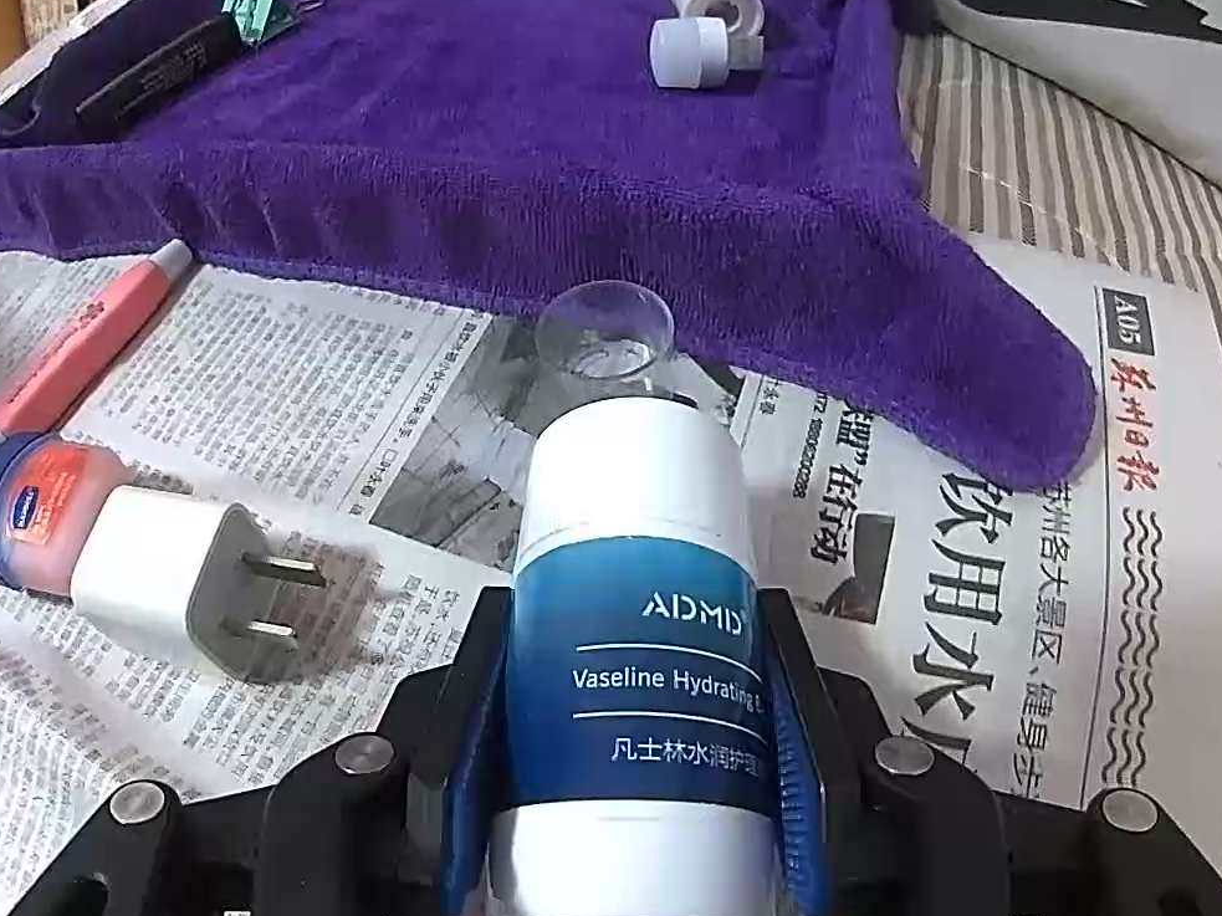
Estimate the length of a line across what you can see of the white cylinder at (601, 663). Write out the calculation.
Physical size ≈ 3.3 cm
Edge pixels: (509, 660), (761, 670)
Size in the image = √((761 − 509)² + (670 − 660)²) = 252 px
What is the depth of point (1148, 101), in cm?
21.5
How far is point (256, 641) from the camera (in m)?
0.123
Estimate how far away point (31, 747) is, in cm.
10.3
